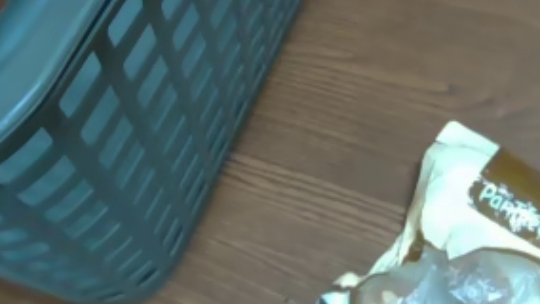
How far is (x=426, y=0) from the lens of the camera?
0.556 m

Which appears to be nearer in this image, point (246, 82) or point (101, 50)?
point (101, 50)

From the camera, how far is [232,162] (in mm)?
499

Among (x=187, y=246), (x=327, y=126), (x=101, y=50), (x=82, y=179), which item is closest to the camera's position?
(x=101, y=50)

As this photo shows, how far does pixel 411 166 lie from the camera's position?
475 mm

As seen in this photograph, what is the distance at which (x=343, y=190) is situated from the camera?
47.3cm

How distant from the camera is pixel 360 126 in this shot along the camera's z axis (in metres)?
0.499

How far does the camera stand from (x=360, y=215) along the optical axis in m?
0.460

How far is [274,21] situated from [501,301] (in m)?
0.257

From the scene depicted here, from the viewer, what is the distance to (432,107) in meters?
0.498

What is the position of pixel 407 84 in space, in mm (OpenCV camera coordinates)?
(117, -57, 513)

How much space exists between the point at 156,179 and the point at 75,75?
112 mm

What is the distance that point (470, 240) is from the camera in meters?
0.409

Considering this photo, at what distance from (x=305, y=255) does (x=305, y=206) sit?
40 mm

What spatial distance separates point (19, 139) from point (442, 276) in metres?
0.270

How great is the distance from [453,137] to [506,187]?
2.43 inches

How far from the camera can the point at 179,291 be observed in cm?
45.2

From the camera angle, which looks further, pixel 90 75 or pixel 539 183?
pixel 539 183

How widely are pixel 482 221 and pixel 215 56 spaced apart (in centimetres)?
21.1

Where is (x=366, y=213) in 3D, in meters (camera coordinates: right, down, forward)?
(0.073, 0.047, 0.460)

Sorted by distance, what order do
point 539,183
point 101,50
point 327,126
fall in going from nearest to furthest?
point 101,50
point 539,183
point 327,126

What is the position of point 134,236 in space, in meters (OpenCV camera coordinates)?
(-0.072, 0.046, 0.347)

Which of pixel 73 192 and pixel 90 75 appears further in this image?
pixel 73 192
